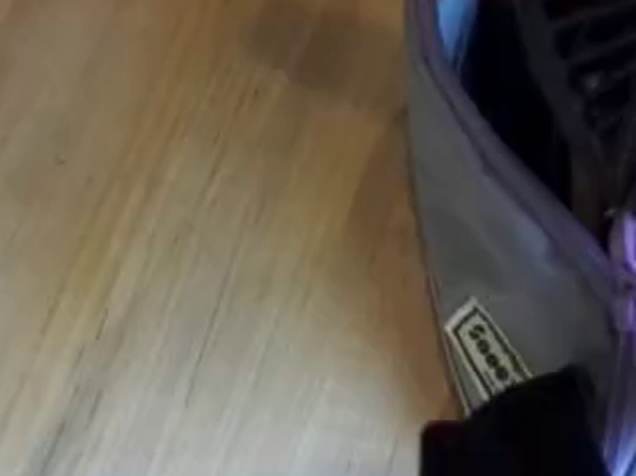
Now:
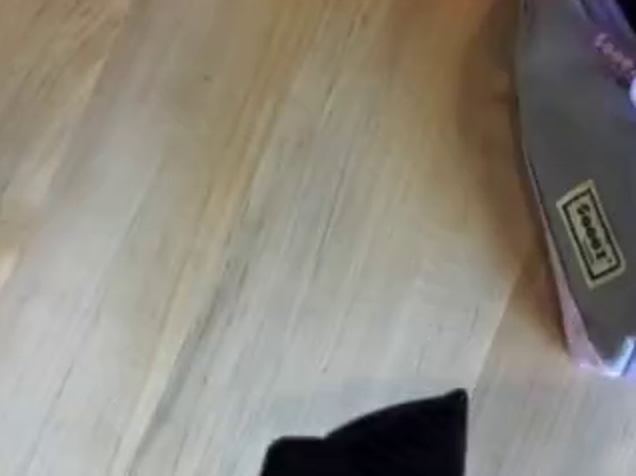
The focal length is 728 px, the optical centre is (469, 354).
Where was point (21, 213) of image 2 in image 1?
out of view
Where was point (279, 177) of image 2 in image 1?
[146, 278]
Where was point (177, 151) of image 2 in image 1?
[19, 248]
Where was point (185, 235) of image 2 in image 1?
[22, 352]
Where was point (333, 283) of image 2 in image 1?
[211, 409]
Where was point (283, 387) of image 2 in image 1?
out of view
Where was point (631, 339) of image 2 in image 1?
moved
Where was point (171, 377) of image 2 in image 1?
out of view
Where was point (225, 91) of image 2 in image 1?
[84, 176]
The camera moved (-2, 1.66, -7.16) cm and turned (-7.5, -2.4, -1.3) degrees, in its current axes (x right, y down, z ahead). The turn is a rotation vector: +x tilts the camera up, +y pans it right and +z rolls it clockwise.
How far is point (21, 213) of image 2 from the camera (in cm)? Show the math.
Match in image 1: out of view, so can't triangulate
Depth by eye ≈ 35.4 cm
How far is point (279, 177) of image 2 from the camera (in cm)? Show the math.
Match in image 1: (146, 278)
Lens distortion: small
With the camera's turn undone = (146, 278) rotated by (7.5, 2.4, 1.3) degrees = (178, 175)
Parallax in x = 178 − 279 = -101 px
Pixels from centre = 178 − 469 = -291 px
Depth = (focal length × move right − pixels from centre × move ahead) ÷ parallax = (728 × (-2) − (-291) × (-7.16)) ÷ (-101) = (-1456 − 2083.56) ÷ (-101) = -3539.56 ÷ (-101) = 35.0 cm
